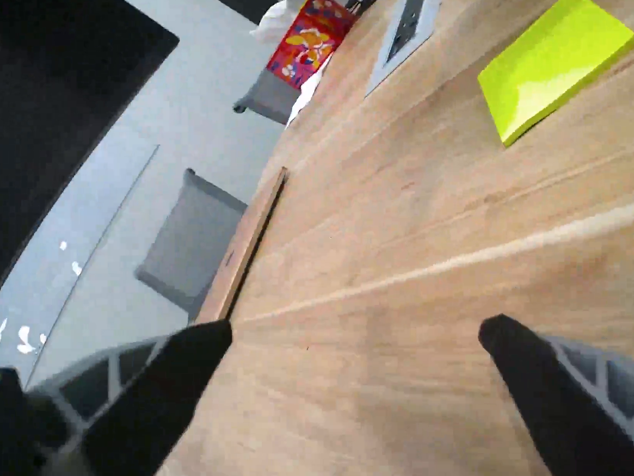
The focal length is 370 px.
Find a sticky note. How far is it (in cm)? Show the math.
Position in the image: (574, 40)
Edge pixels: (489, 109), (608, 13)
Size in pixels = sqrt((608 - 489)**2 + (109 - 13)**2) = 153 px
Actual size ~ 7.6 cm
Distance from the camera = focal length * actual size / size in pixels = 370 * 7.6 / 153 = 18.4 cm
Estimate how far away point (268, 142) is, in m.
2.528
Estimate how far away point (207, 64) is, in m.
2.404
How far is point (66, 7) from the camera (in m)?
0.313
